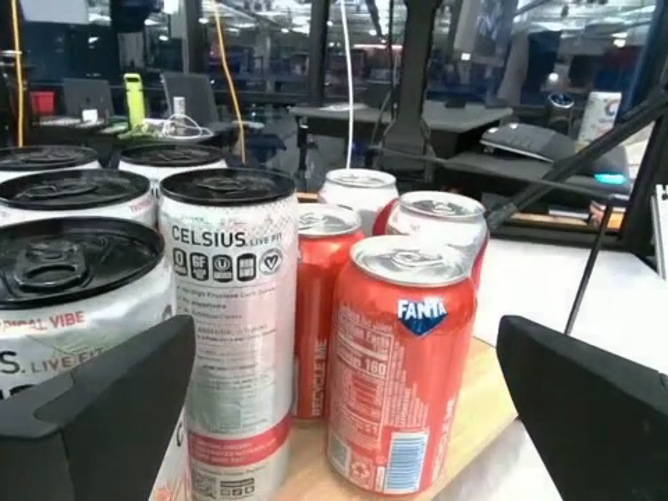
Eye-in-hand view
By my estimate, point [558, 240] is 73.6 cm from the camera.
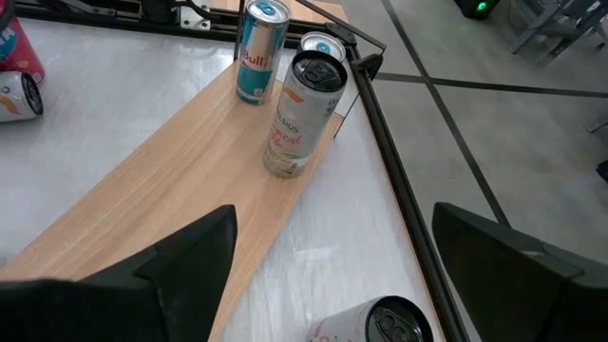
By my estimate, point [454, 259] is 9.1 cm from the camera.
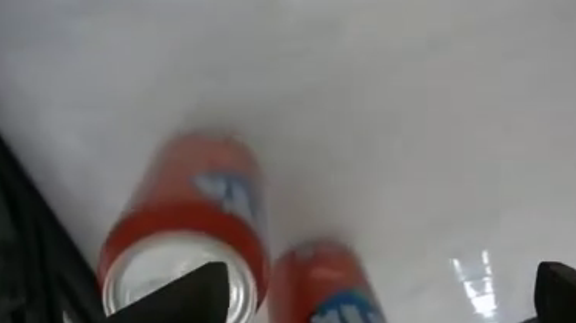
By my estimate, point [370, 3] is 27.2 cm from the camera.
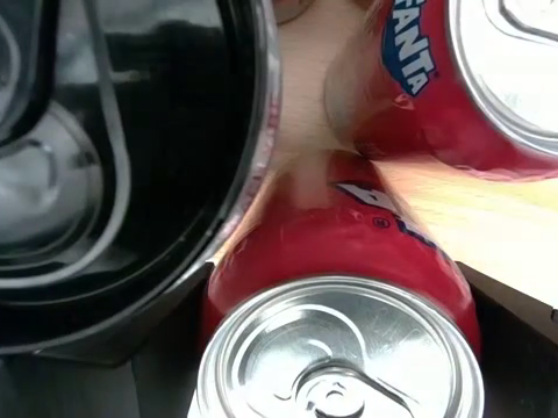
By my estimate, point [148, 364] is 6.9 cm from the camera.
